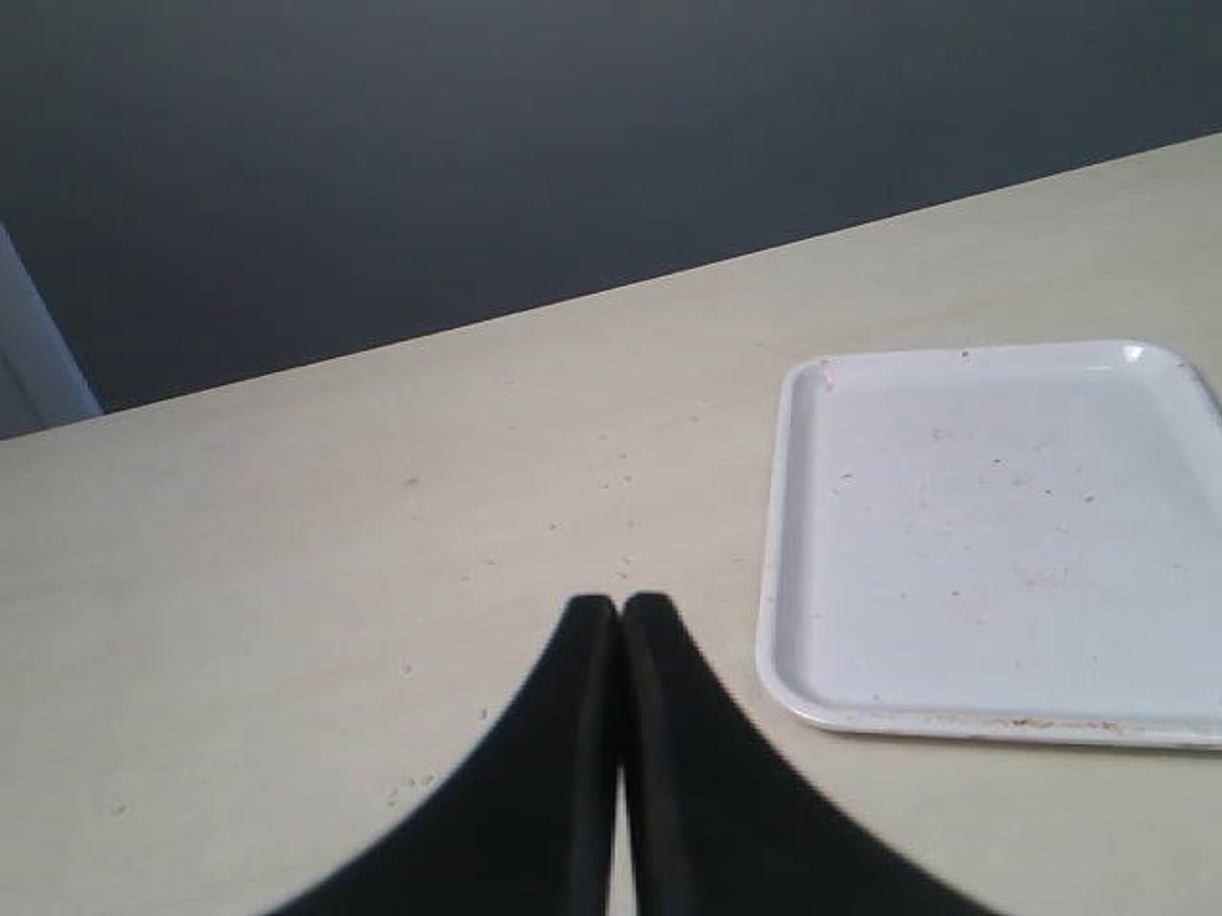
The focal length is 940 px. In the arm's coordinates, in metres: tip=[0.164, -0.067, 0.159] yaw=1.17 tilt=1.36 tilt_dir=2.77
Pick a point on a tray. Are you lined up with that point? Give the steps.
Tray: pixel (993, 535)
Spot straight below the gripper: below the image
Offset right in the image ≈ 0.139 m
Offset up in the image ≈ 0.231 m
Image right, in the arm's axes = (cos(yaw), sin(yaw)) = (cos(1.17), sin(1.17)) = (0.390, 0.921)
Image up, in the arm's axes = (-sin(yaw), cos(yaw)) = (-0.921, 0.390)
Move = offset right · image right + offset up · image up = 0.139 · (0.390, 0.921) + 0.231 · (-0.921, 0.390) = (-0.159, 0.218) m
Target = tip + move = (0.164, -0.067) + (-0.159, 0.218) = (0.005, 0.151) m
Length of the move = √((-0.159)² + 0.218²) = 0.270 m
Lined up (within 0.02 m)? 0.270 ≥ 0.02, so no
